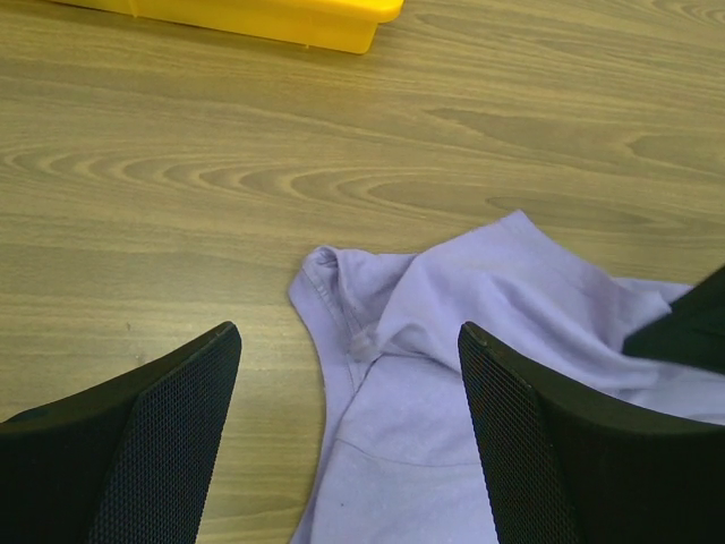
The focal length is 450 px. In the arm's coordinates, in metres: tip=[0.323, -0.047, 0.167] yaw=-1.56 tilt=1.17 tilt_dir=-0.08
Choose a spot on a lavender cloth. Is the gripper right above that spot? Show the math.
Lavender cloth: pixel (399, 481)
Going straight down, the gripper lands at: (309, 370)
Error right in the picture ≈ 0.057 m
Error up in the picture ≈ -0.069 m
Picture right, in the arm's axes = (cos(yaw), sin(yaw)) = (cos(-1.56), sin(-1.56)) = (0.011, -1.000)
Picture up, in the arm's axes = (-sin(yaw), cos(yaw)) = (1.000, 0.011)
Move = error right × picture right + error up × picture up = 0.057 × (0.011, -1.000) + (-0.069) × (1.000, 0.011) = (-0.068, -0.058) m
Target = tip + move = (0.323, -0.047) + (-0.068, -0.058) = (0.255, -0.105) m
Distance to move = √((-0.068)² + (-0.058)²) = 0.089 m
Lined up (within 0.02 m)? 0.089 ≥ 0.02, so no
